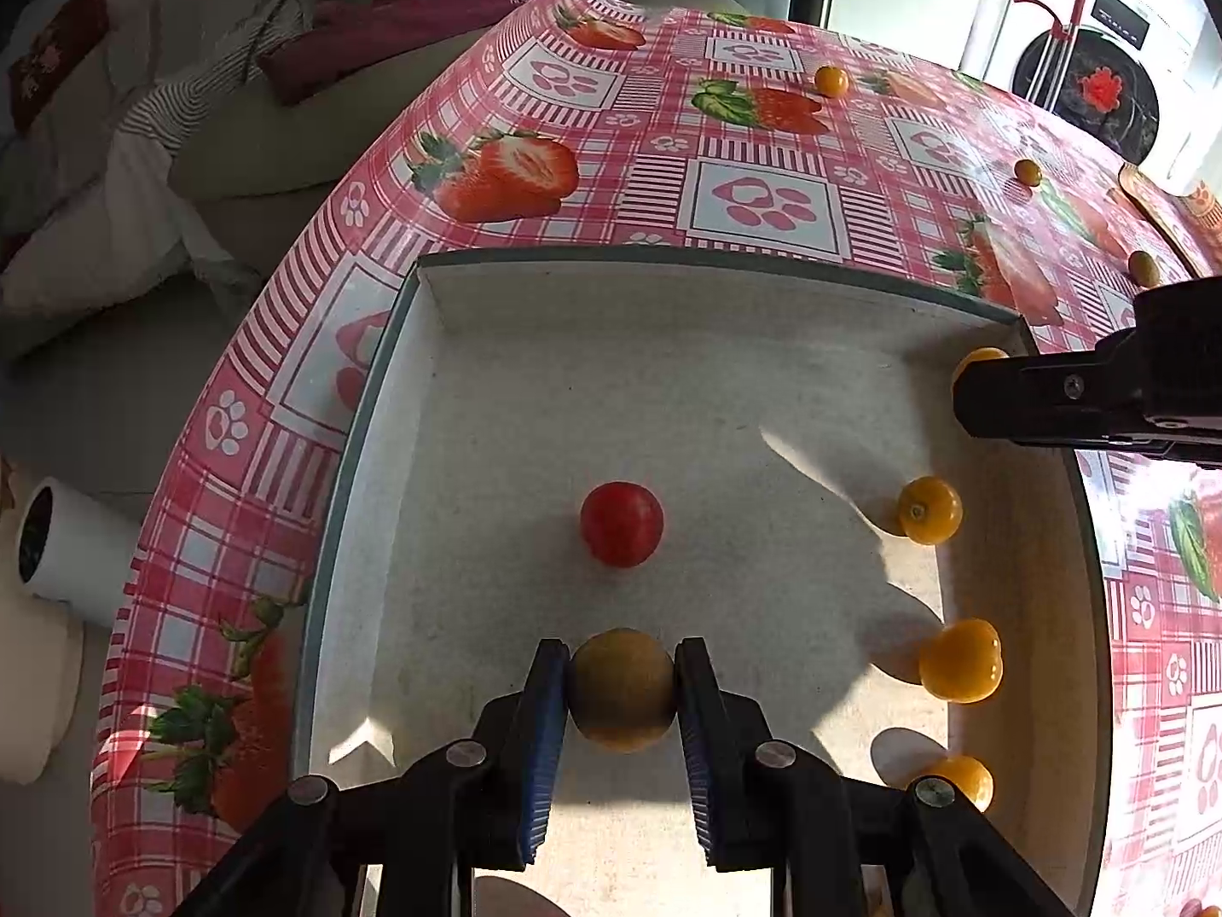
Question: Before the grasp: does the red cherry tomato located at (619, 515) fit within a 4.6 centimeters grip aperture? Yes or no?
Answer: Yes

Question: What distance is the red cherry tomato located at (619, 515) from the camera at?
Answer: 12.7 centimeters

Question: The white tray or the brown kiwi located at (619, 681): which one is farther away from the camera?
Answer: The white tray

